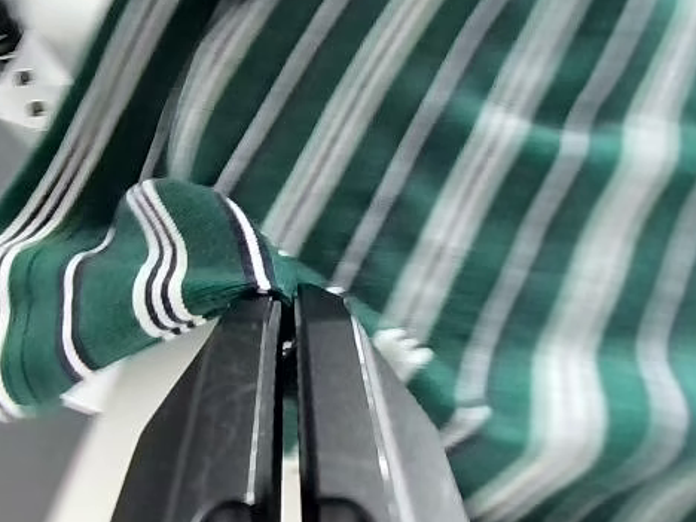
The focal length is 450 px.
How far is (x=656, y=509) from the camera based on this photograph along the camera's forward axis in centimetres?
12.4

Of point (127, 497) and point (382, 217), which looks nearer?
point (127, 497)

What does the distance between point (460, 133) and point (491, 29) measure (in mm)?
32

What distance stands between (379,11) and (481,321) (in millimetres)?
87

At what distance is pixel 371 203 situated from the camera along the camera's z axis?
121 millimetres

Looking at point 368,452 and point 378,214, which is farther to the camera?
point 378,214

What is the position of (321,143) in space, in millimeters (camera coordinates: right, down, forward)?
(-7, -31, 120)

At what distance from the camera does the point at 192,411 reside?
60mm

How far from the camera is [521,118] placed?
0.134m

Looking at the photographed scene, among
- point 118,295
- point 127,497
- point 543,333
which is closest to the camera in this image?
point 127,497

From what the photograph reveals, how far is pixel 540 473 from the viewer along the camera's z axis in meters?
0.115

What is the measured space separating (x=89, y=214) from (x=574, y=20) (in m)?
0.147

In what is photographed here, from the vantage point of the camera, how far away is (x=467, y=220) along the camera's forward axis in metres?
0.126

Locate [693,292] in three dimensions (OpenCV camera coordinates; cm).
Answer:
(9.3, 0.9, 13.4)

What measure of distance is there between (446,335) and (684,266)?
0.071 meters

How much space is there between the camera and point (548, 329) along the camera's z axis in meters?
0.125

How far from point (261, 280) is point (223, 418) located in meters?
0.032

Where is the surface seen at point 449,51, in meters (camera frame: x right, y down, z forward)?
(0.027, -0.057, 0.129)

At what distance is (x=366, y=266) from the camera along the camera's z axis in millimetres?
119

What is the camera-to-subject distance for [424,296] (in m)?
0.120

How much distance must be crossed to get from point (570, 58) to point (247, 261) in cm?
11.3

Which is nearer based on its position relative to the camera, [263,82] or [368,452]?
[368,452]

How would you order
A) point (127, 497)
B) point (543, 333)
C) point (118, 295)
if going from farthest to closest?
1. point (543, 333)
2. point (118, 295)
3. point (127, 497)
